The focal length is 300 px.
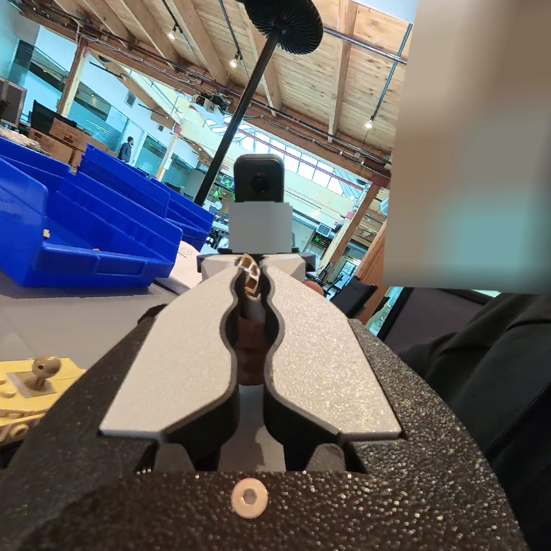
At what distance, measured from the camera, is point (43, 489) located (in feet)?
0.16

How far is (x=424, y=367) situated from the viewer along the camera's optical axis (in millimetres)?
325

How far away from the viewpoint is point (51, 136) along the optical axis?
232.8 cm

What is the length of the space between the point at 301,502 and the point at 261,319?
7.17 inches

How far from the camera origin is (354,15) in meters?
3.34

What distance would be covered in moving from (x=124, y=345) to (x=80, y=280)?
30.5 centimetres

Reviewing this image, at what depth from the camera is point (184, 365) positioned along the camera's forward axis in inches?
2.95

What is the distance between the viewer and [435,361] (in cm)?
31.6

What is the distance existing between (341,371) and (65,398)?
6.7 cm

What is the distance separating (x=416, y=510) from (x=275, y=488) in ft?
0.07

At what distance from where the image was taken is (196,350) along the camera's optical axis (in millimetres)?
80

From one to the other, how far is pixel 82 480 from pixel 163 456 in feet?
0.05

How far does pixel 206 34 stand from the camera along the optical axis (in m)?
4.86

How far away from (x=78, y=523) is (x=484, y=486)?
6.9 centimetres

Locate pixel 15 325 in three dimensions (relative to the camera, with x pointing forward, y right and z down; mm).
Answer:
(221, -209, 41)

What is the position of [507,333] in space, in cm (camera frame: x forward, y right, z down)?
(27.7, 20.2, 5.3)

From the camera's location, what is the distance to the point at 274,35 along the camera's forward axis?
1519 millimetres

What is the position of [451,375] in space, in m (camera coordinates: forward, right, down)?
(0.289, 0.164, 0.096)
